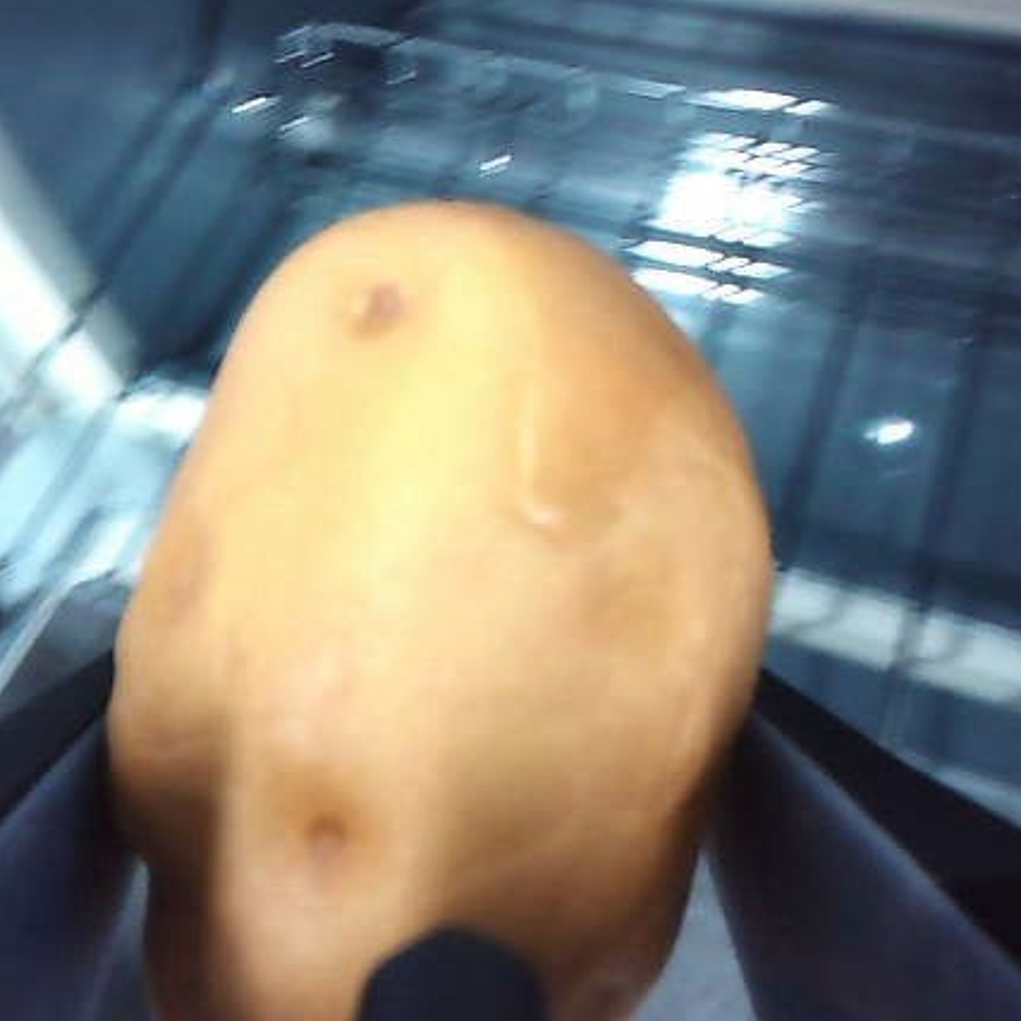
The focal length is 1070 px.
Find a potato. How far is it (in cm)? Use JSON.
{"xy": [443, 613], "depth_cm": 7.8}
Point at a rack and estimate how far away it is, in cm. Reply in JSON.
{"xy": [945, 235], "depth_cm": 26.7}
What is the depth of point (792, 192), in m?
0.275
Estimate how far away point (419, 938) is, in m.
0.075
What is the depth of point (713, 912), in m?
0.231
